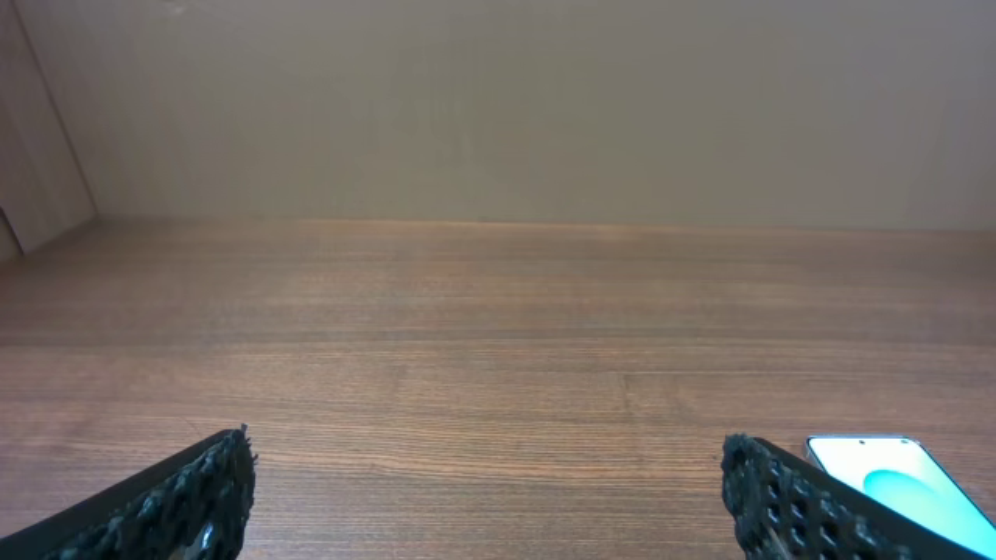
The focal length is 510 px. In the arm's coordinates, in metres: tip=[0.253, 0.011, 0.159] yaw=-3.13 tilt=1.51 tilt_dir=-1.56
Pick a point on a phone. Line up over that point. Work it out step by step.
Phone: at (883, 465)
Where the gripper would land: below the image
Gap right in the image ~ 0.231 m
Gap up in the image ~ 0.141 m
Image right, in the arm's axes = (cos(yaw), sin(yaw)) = (cos(-3.13), sin(-3.13)) = (-1.000, -0.012)
Image up, in the arm's axes = (-sin(yaw), cos(yaw)) = (0.012, -1.000)
Move = gap right * image right + gap up * image up = 0.231 * (-1.000, -0.012) + 0.141 * (0.012, -1.000) = (-0.229, -0.144) m
Goal = tip + move = (0.253, 0.011) + (-0.229, -0.144) = (0.024, -0.133) m
Length of the move = sqrt((-0.229)**2 + (-0.144)**2) = 0.271 m
Lined up to begin with (within 0.02 m)? 0.271 >= 0.02, so no
